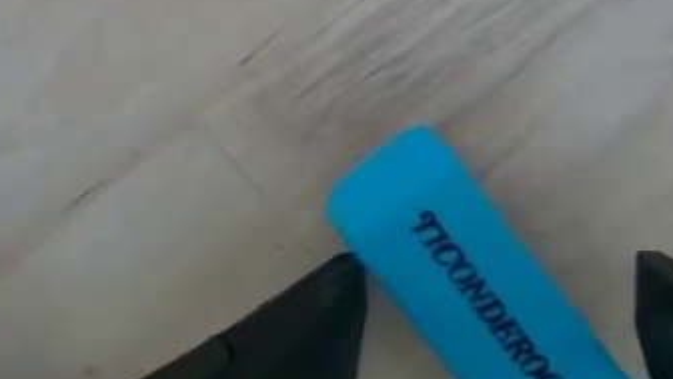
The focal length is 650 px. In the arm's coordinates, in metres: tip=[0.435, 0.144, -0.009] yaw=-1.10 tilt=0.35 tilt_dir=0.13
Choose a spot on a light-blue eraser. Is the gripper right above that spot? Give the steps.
Light-blue eraser: at (477, 333)
Spot straight below the gripper: (493, 274)
Gap right in the picture ≈ -0.008 m
Gap up in the picture ≈ -0.004 m
Picture right, in the arm's axes = (cos(yaw), sin(yaw)) = (cos(-1.10), sin(-1.10)) = (0.454, -0.891)
Picture up, in the arm's axes = (-sin(yaw), cos(yaw)) = (0.891, 0.454)
Move = gap right × picture right + gap up × picture up = -0.008 × (0.454, -0.891) + (-0.004) × (0.891, 0.454) = (-0.007, 0.005) m
New position = tip + move = (0.435, 0.144) + (-0.007, 0.005) = (0.428, 0.149) m
Distance to move = √((-0.007)² + 0.005²) = 0.009 m
Lined up (within 0.02 m)? 0.009 < 0.02, so yes
